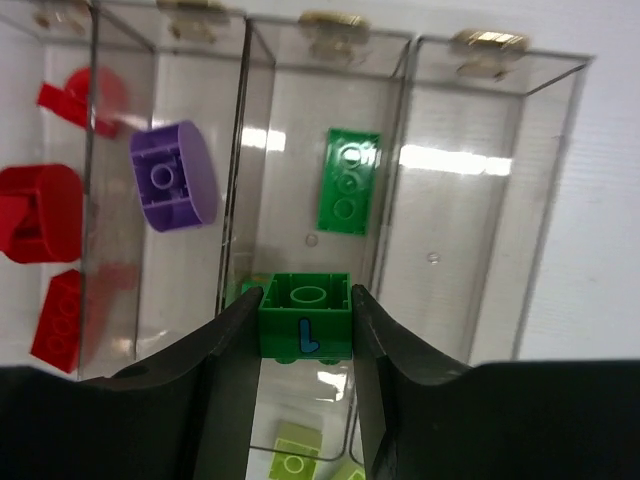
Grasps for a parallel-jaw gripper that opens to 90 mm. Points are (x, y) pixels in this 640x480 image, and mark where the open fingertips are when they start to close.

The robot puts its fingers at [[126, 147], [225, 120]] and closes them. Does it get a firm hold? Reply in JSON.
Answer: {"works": false, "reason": "blocked"}

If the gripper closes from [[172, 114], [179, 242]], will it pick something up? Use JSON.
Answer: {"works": true}

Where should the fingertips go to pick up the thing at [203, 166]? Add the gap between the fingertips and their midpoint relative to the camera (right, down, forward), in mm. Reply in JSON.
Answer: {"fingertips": [[176, 115], [196, 240]], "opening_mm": 78, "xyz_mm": [-85, -40, 249]}

